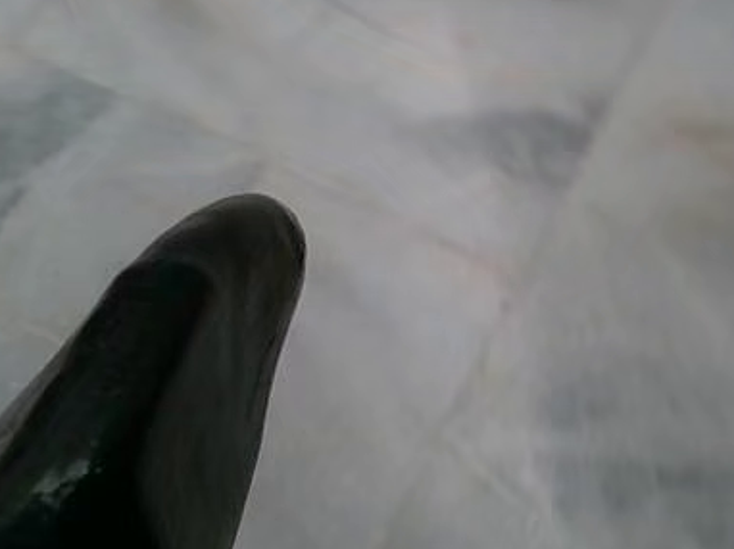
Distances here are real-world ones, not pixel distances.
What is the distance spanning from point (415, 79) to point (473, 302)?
9.30 inches

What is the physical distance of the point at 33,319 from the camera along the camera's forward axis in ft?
2.284

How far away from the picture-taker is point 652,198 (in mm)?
708

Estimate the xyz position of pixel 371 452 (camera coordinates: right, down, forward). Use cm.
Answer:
(0.5, 14.4, 64.1)

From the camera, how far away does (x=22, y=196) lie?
74.0cm

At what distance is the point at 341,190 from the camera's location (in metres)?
0.723

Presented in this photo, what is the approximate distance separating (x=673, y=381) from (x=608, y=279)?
0.338ft

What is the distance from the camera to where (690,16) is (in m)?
0.755

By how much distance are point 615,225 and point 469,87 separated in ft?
0.646

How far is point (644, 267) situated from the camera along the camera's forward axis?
68.1 cm

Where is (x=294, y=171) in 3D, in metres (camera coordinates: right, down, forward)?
(-0.067, -0.097, 0.734)

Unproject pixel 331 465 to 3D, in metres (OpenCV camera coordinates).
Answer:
(-0.028, 0.154, 0.639)

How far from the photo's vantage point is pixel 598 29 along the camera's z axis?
759 millimetres

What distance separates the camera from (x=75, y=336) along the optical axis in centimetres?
7.0

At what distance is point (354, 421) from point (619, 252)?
0.915 feet

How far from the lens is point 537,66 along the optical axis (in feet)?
2.474

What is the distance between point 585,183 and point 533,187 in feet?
0.164

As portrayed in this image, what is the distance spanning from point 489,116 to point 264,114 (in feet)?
0.716
